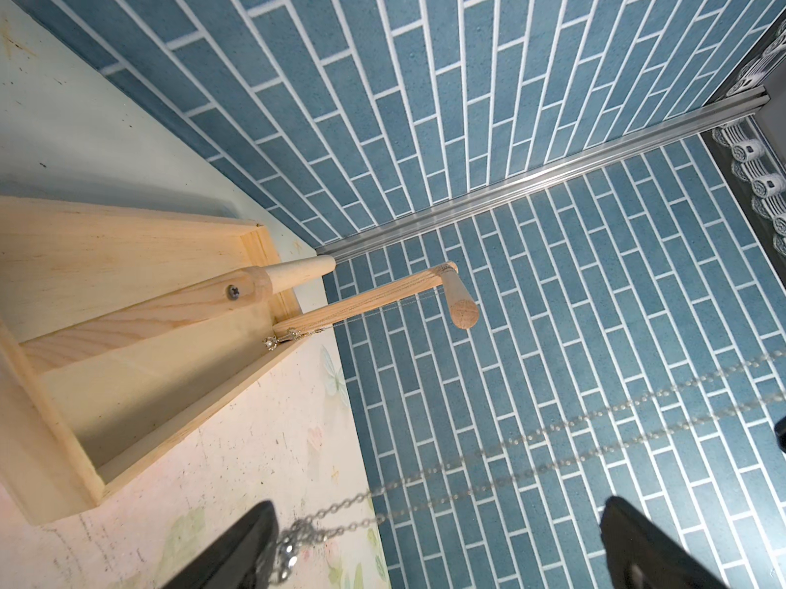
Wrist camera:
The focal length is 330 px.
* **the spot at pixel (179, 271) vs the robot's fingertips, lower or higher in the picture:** higher
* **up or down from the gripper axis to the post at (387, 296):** down
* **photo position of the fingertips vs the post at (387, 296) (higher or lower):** lower
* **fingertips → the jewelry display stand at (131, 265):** 0.306 metres
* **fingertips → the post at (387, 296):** 0.321 metres
